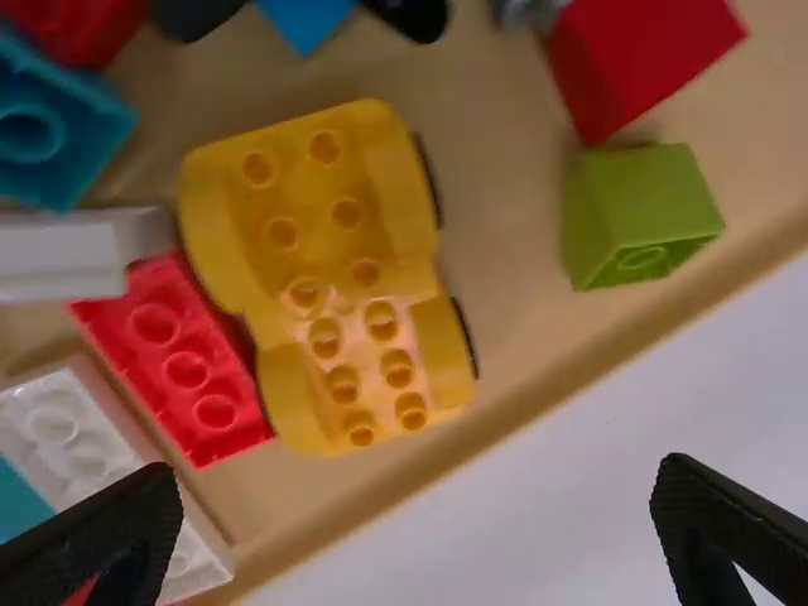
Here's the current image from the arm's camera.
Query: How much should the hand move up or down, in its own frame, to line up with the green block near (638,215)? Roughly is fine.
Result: up 4 cm
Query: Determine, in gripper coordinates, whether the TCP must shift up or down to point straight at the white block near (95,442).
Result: down
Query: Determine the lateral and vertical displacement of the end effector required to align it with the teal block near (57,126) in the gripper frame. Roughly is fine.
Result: left 8 cm, up 6 cm
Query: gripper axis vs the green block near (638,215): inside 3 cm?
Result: no
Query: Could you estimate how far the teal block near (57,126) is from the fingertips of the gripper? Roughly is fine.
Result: 11 cm
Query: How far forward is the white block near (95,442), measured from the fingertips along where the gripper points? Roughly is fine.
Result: 4 cm
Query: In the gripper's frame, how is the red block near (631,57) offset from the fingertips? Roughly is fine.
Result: right 5 cm, up 7 cm, forward 6 cm
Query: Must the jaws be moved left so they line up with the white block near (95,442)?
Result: yes
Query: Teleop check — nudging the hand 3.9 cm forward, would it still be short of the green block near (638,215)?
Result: yes
